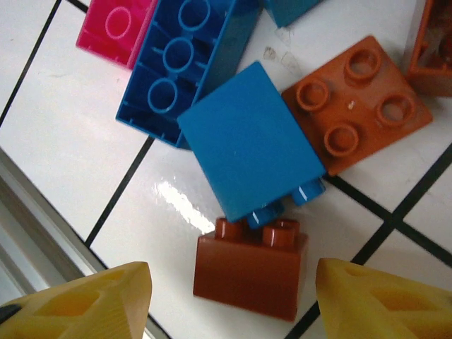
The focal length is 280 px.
Query: If the blue lego seen at (258, 159) were packed so it is in the same image column as the pink lego seen at (115, 26), would that mean pushing it left?
1: no
2: yes
Result: 2
Query: If the pink lego seen at (115, 26) is to end up where the blue brick seen at (284, 12) is now, must it go left or right in the camera view?
1: left
2: right
Result: 2
Query: Once the image is turned upside down by a half-turn rotation, is the orange-brown brick seen at (354, 106) on the left or right of the blue brick seen at (284, 12)?
1: left
2: right
Result: 1
